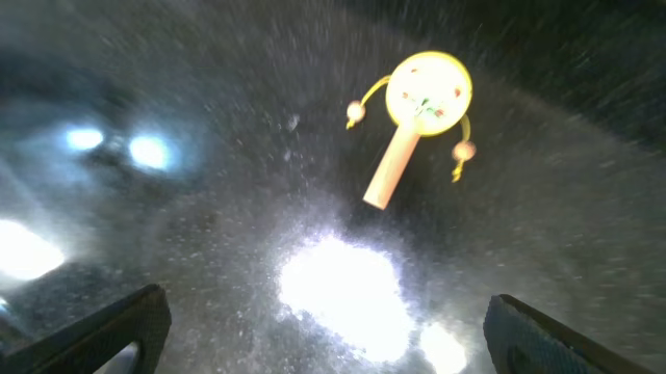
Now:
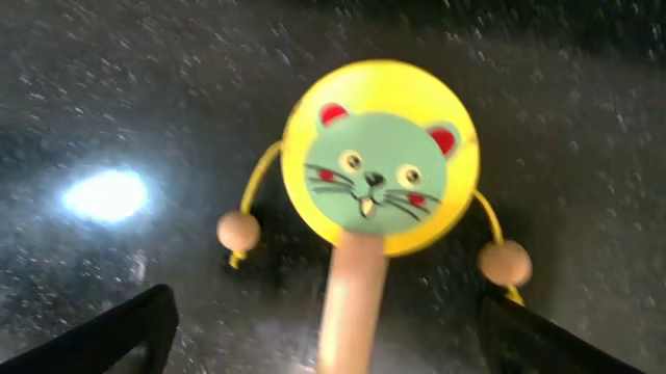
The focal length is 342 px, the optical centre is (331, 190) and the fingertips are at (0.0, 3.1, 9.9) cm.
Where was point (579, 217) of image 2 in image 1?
[504, 144]
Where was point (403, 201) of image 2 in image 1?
[434, 112]
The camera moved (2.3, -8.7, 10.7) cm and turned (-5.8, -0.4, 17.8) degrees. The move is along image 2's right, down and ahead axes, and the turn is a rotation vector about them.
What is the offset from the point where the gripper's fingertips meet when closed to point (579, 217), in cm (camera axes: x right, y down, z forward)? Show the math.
Same point in image 1: (504, 144)
Lens distortion: small
Without the rotation = (504, 144) rotated by (5.8, 0.4, -17.8) degrees = (483, 55)
Parallax in y = 55 - 217 = -162 px
Pixels from centre = 55 - 190 = -135 px
Depth = (focal length * move down - pixels from centre * move ahead) / parallax = (342 * (-8.7) - (-135) * 10.7) / (-162) = (-2975.4 - (-1444.5)) / (-162) = -1530.9 / (-162) = 9.5 cm
Right of the camera = (x - centre x) * depth / focal length = (579 - 331) * 9.5 / 342 = 6.9 cm
Down from the camera = (y - centre y) * depth / focal length = (217 - 190) * 9.5 / 342 = 0.8 cm
From the fingertips = (right, down, depth) - fingertips = (6.9, 0.8, 9.5) - (0.0, 3.1, 9.9) = (6.9, -2.3, -0.4) cm
Is that point where the fingertips would close? no
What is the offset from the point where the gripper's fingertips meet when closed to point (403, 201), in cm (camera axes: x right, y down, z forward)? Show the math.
Same point in image 1: (434, 112)
Lens distortion: small
Without the rotation = (434, 112) rotated by (5.8, 0.4, -17.8) degrees = (405, 45)
Parallax in y = 45 - 201 = -156 px
Pixels from centre = 45 - 190 = -145 px
Depth = (focal length * move down - pixels from centre * move ahead) / parallax = (342 * (-8.7) - (-145) * 10.7) / (-156) = (-2975.4 - (-1551.5)) / (-156) = -1423.9 / (-156) = 9.1 cm
Right of the camera = (x - centre x) * depth / focal length = (403 - 331) * 9.1 / 342 = 1.9 cm
Down from the camera = (y - centre y) * depth / focal length = (201 - 190) * 9.1 / 342 = 0.3 cm
From the fingertips = (right, down, depth) - fingertips = (1.9, 0.3, 9.1) - (0.0, 3.1, 9.9) = (1.9, -2.8, -0.8) cm
Is that point where the fingertips would close? no
